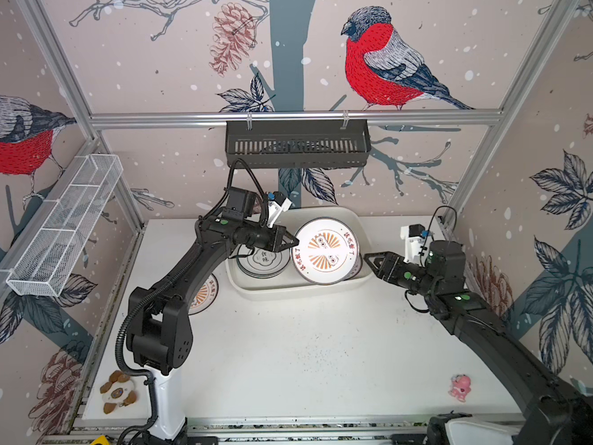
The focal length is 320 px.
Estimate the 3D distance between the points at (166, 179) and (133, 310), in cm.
73.5
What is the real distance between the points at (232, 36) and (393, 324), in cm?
89.7
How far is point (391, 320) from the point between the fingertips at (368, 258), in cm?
26.4
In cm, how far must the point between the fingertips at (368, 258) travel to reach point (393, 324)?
27.1
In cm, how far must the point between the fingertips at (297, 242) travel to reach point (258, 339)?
31.2
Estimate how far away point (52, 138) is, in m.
0.835
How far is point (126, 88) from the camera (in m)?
0.899
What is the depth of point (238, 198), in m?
0.713
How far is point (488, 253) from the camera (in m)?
1.045
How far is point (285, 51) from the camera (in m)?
0.842
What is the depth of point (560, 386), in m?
0.436
